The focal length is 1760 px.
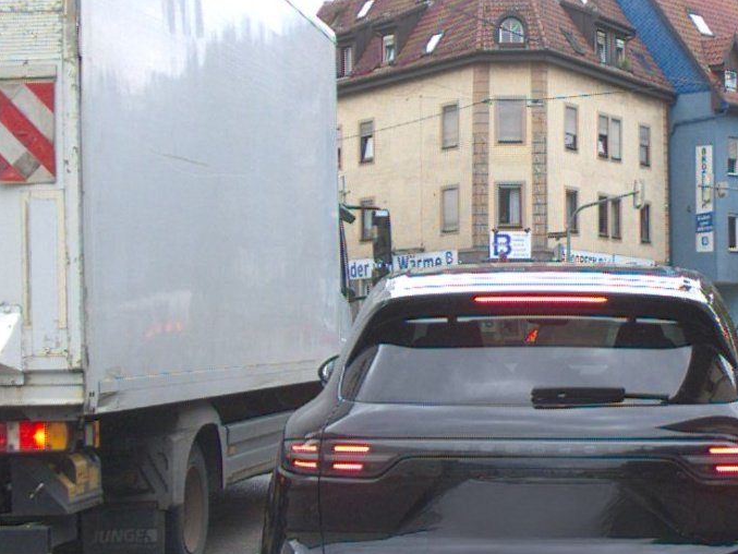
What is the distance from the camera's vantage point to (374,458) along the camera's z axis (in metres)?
5.68

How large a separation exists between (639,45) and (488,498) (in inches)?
2951

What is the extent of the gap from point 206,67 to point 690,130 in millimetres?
70158

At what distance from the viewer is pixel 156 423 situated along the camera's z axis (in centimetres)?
921

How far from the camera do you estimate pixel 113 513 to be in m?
9.01

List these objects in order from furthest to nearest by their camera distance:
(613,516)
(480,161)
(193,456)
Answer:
(480,161)
(193,456)
(613,516)

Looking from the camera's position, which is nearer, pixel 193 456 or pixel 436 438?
pixel 436 438

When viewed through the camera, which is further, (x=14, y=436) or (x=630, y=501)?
(x=14, y=436)

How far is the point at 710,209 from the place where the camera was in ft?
253

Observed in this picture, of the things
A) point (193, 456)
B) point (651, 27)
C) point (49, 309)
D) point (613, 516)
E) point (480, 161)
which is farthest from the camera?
point (651, 27)

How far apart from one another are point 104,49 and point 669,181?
236 feet

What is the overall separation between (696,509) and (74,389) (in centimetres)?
295

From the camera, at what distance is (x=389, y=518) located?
18.4ft

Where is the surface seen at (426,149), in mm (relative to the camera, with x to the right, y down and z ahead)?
(2393, -4937, 71869)

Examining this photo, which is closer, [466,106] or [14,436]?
[14,436]

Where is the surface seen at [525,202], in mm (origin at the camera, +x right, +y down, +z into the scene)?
(6168, -2779, 68919)

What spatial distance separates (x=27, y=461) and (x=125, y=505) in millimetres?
1496

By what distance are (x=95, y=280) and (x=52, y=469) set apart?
2.65 feet

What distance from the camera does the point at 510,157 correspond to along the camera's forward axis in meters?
69.0

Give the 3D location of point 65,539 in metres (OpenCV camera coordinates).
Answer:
(-1.58, 1.32, 9.41)

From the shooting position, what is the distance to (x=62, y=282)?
7.32 m

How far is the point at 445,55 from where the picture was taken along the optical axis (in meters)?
70.7

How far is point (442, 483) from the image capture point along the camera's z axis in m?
5.58
